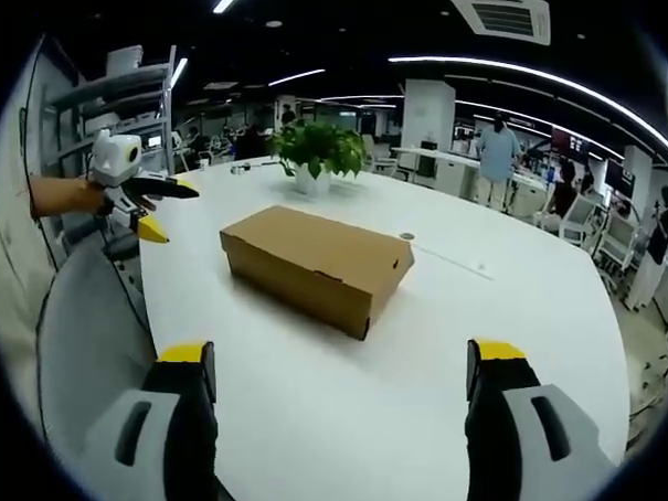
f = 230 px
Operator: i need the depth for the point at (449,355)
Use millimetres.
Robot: Approximately 275 millimetres.
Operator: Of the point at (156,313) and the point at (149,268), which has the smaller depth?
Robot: The point at (156,313).
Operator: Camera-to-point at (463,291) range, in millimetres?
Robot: Approximately 395 millimetres.
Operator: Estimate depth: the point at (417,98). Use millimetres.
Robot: Approximately 4569 millimetres.
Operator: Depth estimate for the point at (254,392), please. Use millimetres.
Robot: Approximately 228 millimetres.
